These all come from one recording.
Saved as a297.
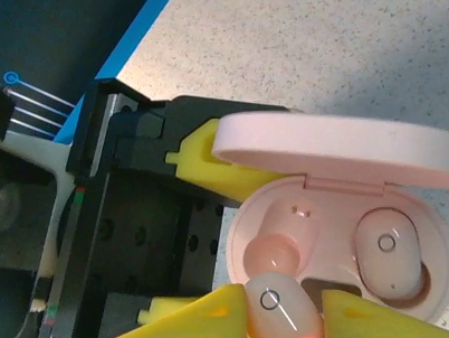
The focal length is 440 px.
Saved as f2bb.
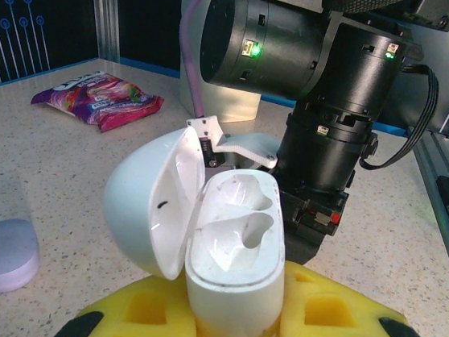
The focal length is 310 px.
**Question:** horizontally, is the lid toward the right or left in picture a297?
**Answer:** Right

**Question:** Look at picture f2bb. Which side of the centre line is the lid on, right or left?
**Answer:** Left

